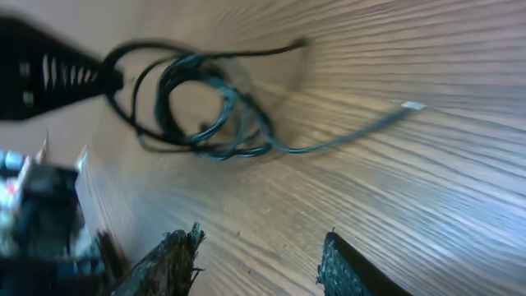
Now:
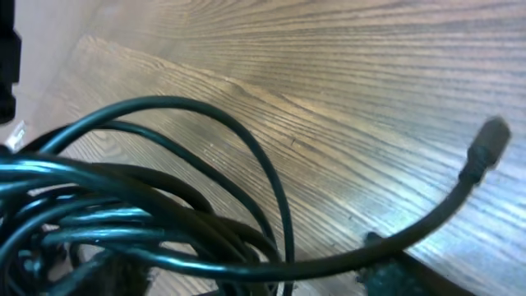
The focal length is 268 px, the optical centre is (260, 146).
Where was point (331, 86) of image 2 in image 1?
[343, 71]
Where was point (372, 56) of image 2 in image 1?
[380, 35]
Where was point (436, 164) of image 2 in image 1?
[452, 132]
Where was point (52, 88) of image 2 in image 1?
[104, 113]
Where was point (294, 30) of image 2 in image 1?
[304, 23]
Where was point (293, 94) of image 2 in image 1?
[308, 84]
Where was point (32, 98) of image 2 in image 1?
[90, 124]
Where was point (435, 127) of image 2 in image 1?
[448, 94]
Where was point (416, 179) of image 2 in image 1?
[433, 150]
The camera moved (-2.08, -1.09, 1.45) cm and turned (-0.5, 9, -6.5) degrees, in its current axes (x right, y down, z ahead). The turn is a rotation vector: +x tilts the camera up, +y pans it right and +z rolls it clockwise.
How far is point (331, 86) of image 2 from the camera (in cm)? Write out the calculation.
Same point in image 1: (343, 71)
Lens distortion: small
Corrected for the turn = (343, 71) rotated by (0.5, -9, 6.5) degrees = (307, 79)
Disparity in x = 307 - 331 = -24 px
Pixels from centre = 307 - 260 = 47 px
Depth = (focal length * move right - pixels from centre * move ahead) / disparity = (268 * (-2.08) - 47 * 1.45) / (-24) = (-557.44 - 68.15) / (-24) = -625.59 / (-24) = 26.1 cm
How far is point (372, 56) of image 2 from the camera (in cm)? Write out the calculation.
Same point in image 1: (380, 35)
Lens distortion: small
Corrected for the turn = (380, 35) rotated by (0.5, -9, 6.5) degrees = (344, 50)
Disparity in x = 344 - 372 = -28 px
Pixels from centre = 344 - 260 = 84 px
Depth = (focal length * move right - pixels from centre * move ahead) / disparity = (268 * (-2.08) - 84 * 1.45) / (-28) = (-557.44 - 121.8) / (-28) = -679.24 / (-28) = 24.3 cm
